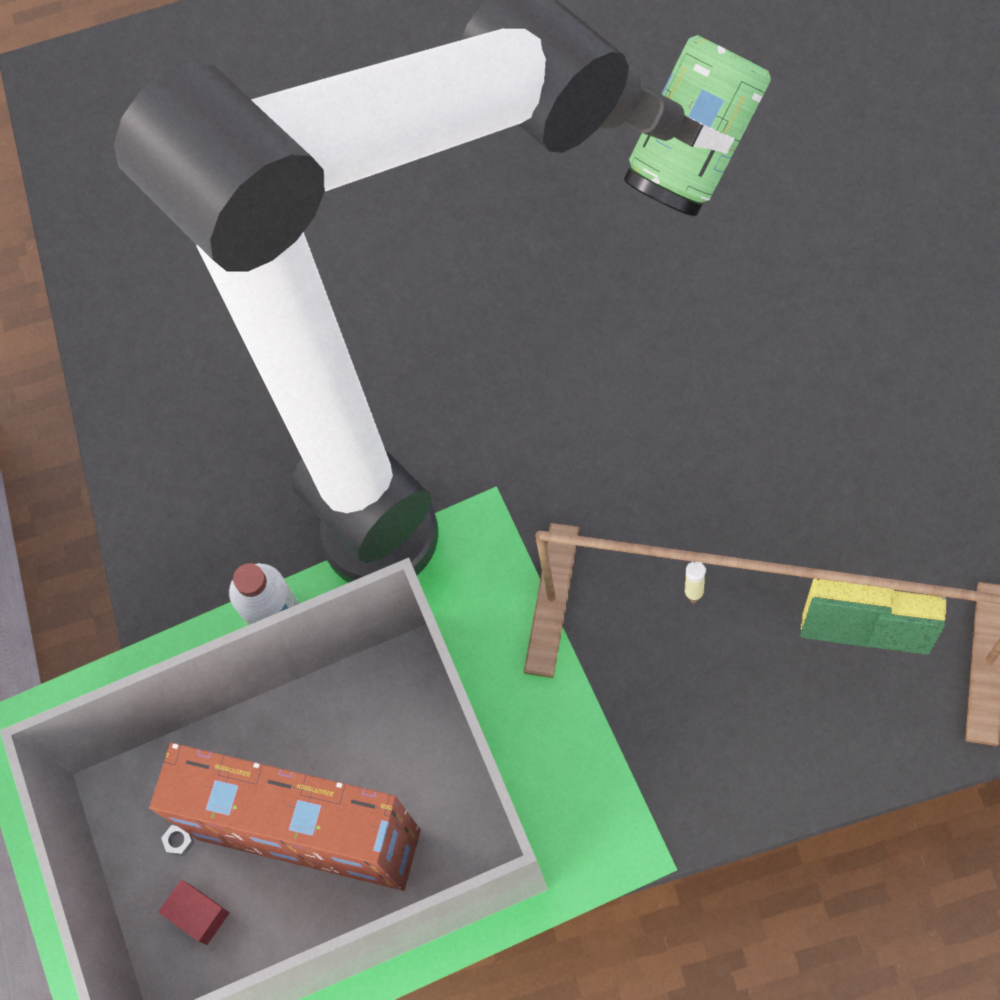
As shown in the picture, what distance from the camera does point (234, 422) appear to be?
68.16 inches

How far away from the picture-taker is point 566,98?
122.6cm

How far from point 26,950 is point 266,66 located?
3.879ft

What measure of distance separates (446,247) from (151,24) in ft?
1.61

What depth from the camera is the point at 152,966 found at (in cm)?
152.0

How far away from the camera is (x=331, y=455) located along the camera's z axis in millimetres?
1385

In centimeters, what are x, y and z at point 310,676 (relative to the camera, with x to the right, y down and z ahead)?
(-19.1, 17.8, 161.3)

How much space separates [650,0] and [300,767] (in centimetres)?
98.2

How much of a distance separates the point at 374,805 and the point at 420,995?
3.378 feet

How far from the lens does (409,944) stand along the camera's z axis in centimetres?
147.6

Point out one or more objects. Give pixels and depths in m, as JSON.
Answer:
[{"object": "block", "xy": [193, 912], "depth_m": 1.503}, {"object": "bottle", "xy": [260, 592], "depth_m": 1.538}]

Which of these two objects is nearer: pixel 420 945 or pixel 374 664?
pixel 420 945

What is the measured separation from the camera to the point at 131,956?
1.53 m

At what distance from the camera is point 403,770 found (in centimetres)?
156.9

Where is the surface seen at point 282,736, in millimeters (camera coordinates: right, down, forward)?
(-216, 235, 1593)

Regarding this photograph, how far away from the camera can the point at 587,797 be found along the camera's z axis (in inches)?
60.89

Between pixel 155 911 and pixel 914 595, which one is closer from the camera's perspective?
pixel 914 595

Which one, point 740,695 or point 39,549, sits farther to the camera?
point 39,549
